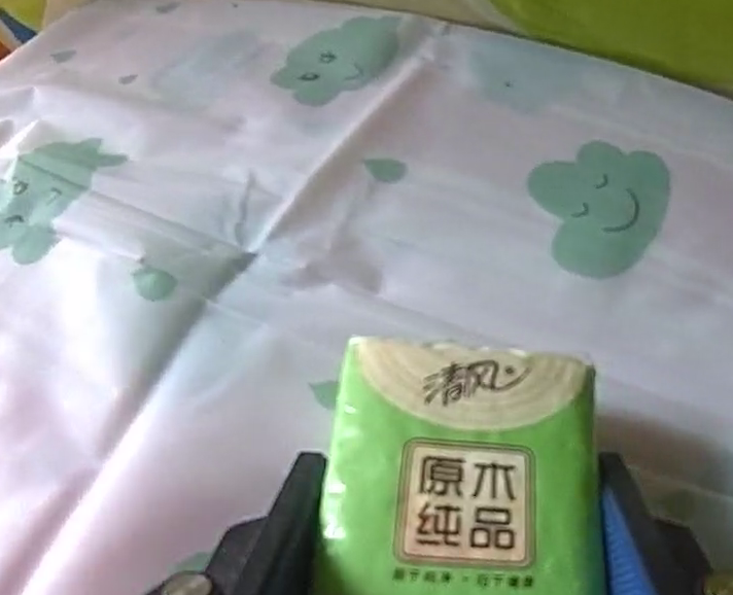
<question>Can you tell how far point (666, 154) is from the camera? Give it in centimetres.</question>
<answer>roughly 20.3 centimetres</answer>
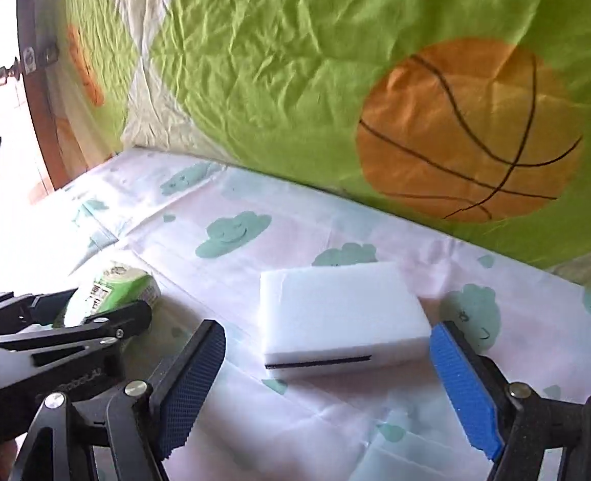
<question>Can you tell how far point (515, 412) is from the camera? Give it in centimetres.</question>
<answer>roughly 5.7 centimetres</answer>
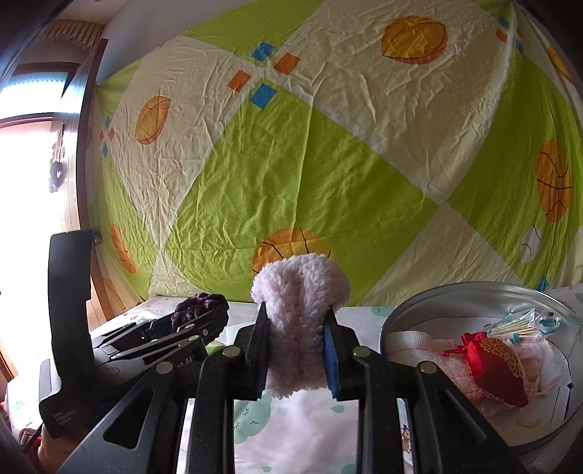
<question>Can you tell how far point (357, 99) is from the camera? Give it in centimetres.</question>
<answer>roughly 26.5 centimetres</answer>
